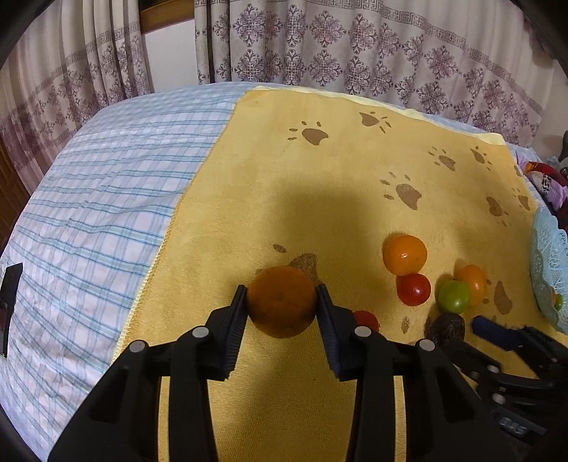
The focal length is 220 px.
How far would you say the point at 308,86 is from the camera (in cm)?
63.4

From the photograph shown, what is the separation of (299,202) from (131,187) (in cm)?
21.9

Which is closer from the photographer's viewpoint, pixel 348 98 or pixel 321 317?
pixel 321 317

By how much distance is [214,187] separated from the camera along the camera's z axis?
22.5cm

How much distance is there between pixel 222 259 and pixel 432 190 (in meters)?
0.27

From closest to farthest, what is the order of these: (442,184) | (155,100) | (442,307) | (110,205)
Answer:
(442,307), (110,205), (442,184), (155,100)

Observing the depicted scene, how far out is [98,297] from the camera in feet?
0.49

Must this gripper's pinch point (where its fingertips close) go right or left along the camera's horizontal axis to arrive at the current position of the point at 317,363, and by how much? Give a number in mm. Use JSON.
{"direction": "right", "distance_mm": 26}

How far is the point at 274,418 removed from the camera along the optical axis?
0.11 meters

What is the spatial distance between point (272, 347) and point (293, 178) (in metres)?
0.17

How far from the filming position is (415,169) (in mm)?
260

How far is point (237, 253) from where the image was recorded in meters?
0.18

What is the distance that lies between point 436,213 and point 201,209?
0.878 feet

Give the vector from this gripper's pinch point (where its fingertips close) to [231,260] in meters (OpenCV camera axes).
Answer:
(-0.040, -0.014, 0.043)

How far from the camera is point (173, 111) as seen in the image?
1.127ft

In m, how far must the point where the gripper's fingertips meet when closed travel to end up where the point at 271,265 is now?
0.04

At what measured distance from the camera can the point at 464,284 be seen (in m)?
0.14

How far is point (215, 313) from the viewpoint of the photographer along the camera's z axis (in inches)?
3.62

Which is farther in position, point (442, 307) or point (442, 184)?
point (442, 184)

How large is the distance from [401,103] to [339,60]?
0.27 meters

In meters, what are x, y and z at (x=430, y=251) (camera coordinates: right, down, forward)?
(0.153, 0.017, 0.187)

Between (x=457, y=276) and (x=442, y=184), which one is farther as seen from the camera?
(x=442, y=184)

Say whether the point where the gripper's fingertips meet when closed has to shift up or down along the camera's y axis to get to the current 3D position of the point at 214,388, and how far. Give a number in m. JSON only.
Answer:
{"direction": "down", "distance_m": 0.073}

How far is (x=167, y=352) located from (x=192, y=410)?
0.113ft

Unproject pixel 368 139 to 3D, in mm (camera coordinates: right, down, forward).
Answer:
(133, -146, 293)

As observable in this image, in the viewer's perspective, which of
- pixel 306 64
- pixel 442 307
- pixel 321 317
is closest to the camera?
pixel 321 317

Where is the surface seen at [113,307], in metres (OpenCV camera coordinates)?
(-0.155, 0.067, 0.150)
